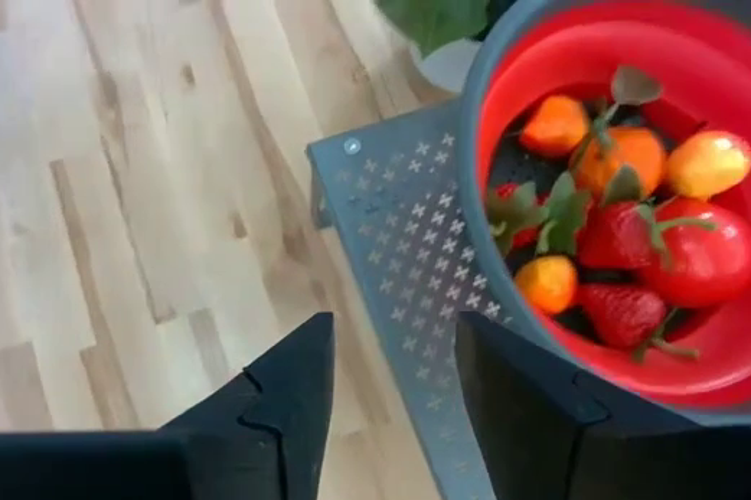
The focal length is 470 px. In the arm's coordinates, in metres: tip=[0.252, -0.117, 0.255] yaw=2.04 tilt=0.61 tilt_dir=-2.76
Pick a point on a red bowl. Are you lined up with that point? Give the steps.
Red bowl: pixel (735, 85)
Going straight down, the gripper lands at: (355, 365)
Gap right in the image: about 0.181 m
Gap up in the image: about 0.131 m
Image right, in the arm's axes = (cos(yaw), sin(yaw)) = (cos(2.04), sin(2.04)) = (-0.452, 0.892)
Image up, in the arm's axes = (-sin(yaw), cos(yaw)) = (-0.892, -0.452)
Move = gap right * image right + gap up * image up = 0.181 * (-0.452, 0.892) + 0.131 * (-0.892, -0.452) = (-0.199, 0.102) m
Goal = tip + move = (0.252, -0.117) + (-0.199, 0.102) = (0.053, -0.015) m
Length of the move = sqrt((-0.199)^2 + 0.102^2) = 0.224 m
Lined up (within 0.02 m)? 0.224 >= 0.02, so no
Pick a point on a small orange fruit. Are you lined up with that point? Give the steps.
Small orange fruit: pixel (547, 275)
Going straight down, the gripper lands at: (355, 365)
Gap right in the image: about 0.084 m
Gap up in the image: about 0.037 m
Image right, in the arm's axes = (cos(yaw), sin(yaw)) = (cos(2.04), sin(2.04)) = (-0.452, 0.892)
Image up, in the arm's axes = (-sin(yaw), cos(yaw)) = (-0.892, -0.452)
Move = gap right * image right + gap up * image up = 0.084 * (-0.452, 0.892) + 0.037 * (-0.892, -0.452) = (-0.071, 0.058) m
Goal = tip + move = (0.252, -0.117) + (-0.071, 0.058) = (0.181, -0.059) m
Length of the move = sqrt((-0.071)^2 + 0.058^2) = 0.092 m
Lined up (within 0.02 m)? 0.092 >= 0.02, so no
